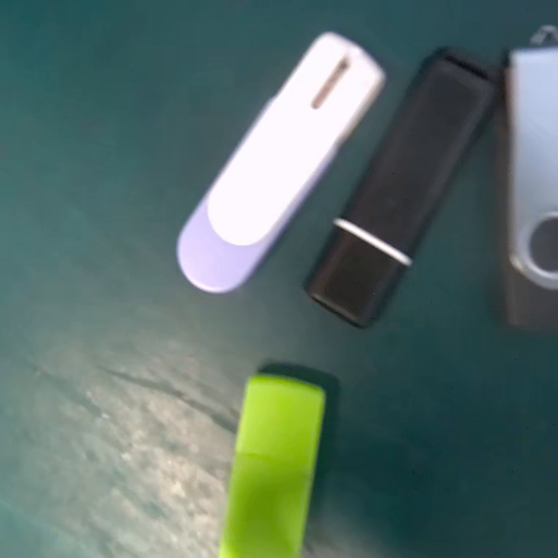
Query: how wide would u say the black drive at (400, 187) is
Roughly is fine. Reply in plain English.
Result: To grasp the black drive at (400, 187), the gripper must open about 18 mm.
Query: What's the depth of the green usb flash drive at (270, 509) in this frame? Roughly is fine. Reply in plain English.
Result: As far as I can tell, the green usb flash drive at (270, 509) is 113 mm from the camera.
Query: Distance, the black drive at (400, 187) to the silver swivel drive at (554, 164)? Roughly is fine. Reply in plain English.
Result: Measured in 3D, the distance from the black drive at (400, 187) to the silver swivel drive at (554, 164) is 31 mm.
